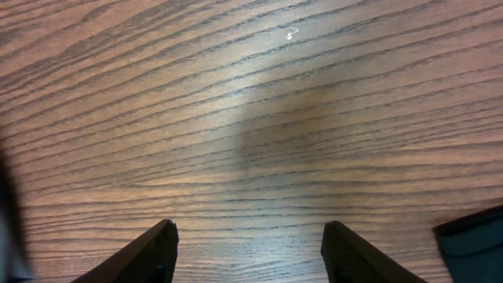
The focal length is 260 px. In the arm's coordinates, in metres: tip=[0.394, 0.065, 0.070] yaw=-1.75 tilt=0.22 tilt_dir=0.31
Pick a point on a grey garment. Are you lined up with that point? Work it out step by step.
Grey garment: pixel (14, 270)
Spot straight below the gripper: (261, 166)
Gap right in the image ≈ -0.212 m
Gap up in the image ≈ -0.105 m
Image right, in the arm's axes = (cos(yaw), sin(yaw)) = (cos(-1.75), sin(-1.75)) = (-0.178, -0.984)
Image up, in the arm's axes = (-sin(yaw), cos(yaw)) = (0.984, -0.178)
Move = gap right * image right + gap up * image up = -0.212 * (-0.178, -0.984) + (-0.105) * (0.984, -0.178) = (-0.066, 0.227) m
Goal = tip + move = (0.394, 0.065) + (-0.066, 0.227) = (0.328, 0.292) m
Length of the move = sqrt((-0.066)^2 + 0.227^2) = 0.236 m
Lined up (within 0.02 m)? 0.236 >= 0.02, so no
